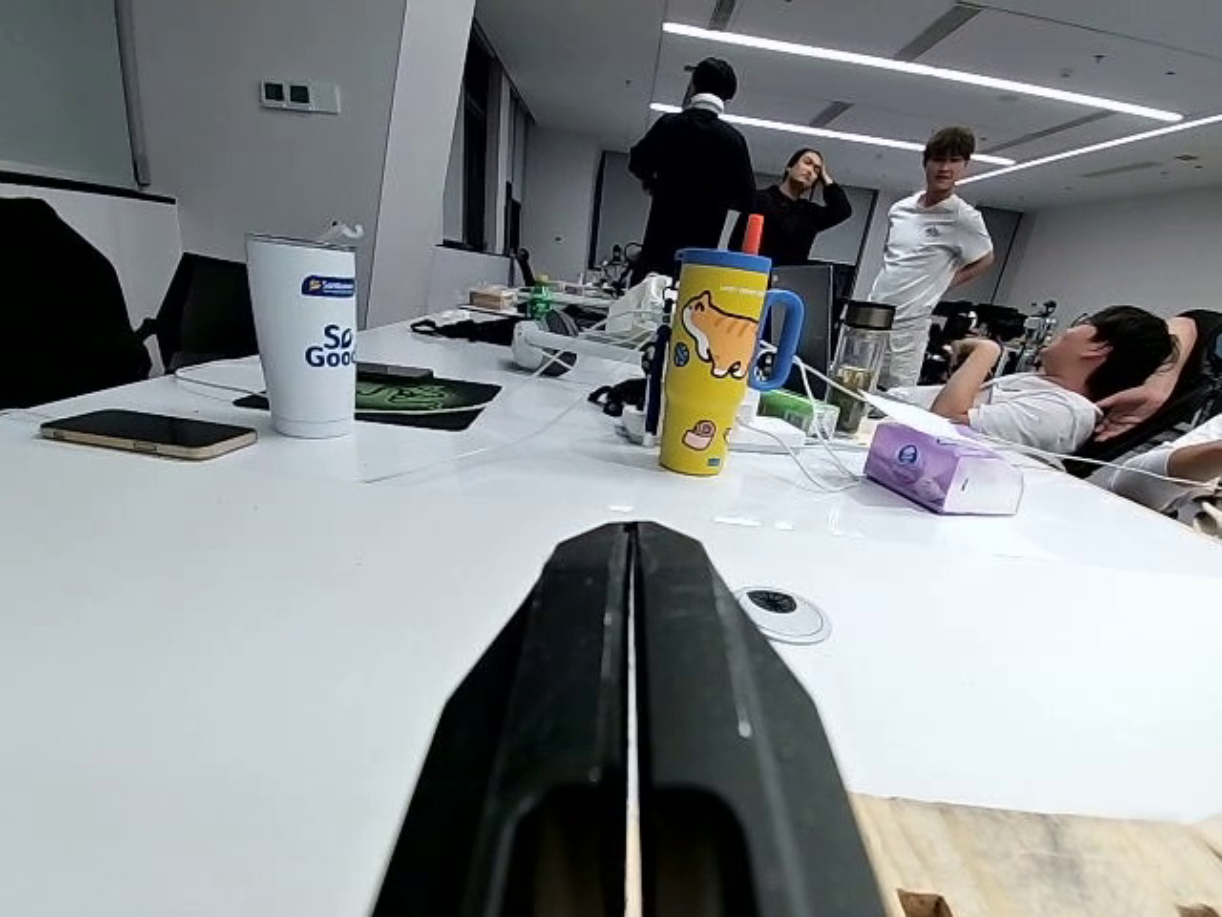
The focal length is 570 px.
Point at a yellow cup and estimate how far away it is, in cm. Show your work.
Location: (722, 285)
Opposite edges: (717, 472), (745, 254)
Size in the image = √((745 - 717)² + (472 - 254)²) = 220 px
Physical size ≈ 20.7 cm
Depth = focal length × physical size / size in the image = 570 × 20.7 / 220 = 53.6 cm
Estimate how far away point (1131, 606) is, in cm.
41.1
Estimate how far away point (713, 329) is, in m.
0.533
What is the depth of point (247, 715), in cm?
22.0
